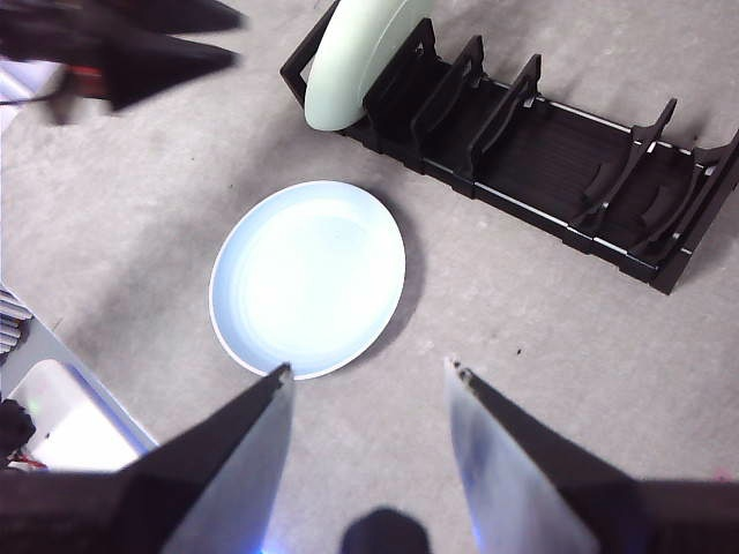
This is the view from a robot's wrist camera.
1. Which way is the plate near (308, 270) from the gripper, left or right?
Left
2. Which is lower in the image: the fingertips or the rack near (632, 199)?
The fingertips
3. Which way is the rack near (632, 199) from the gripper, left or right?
Right
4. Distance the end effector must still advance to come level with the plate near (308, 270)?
Approximately 14.5in
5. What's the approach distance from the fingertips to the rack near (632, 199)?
Approximately 12.6in
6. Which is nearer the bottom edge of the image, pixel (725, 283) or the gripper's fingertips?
The gripper's fingertips
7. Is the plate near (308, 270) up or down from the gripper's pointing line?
Down
